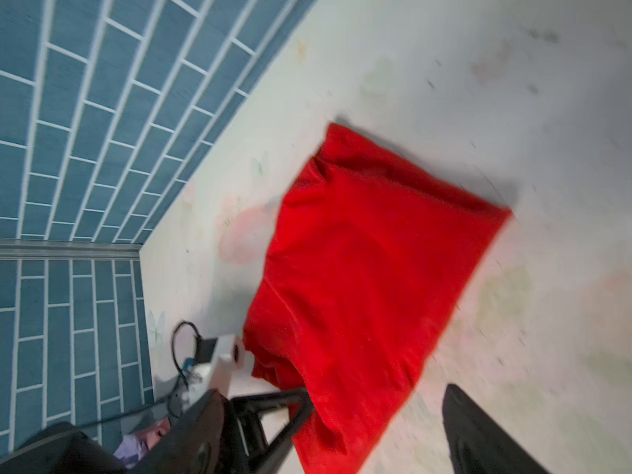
Input: How much further along its pointing direction must the tool tip go to reach the level of the red cloth near (362, 265)? A rough figure will do.
Output: 16 cm
Input: Which side would I find the red cloth near (362, 265) on relative to my fingers, left or right?
Output: Right
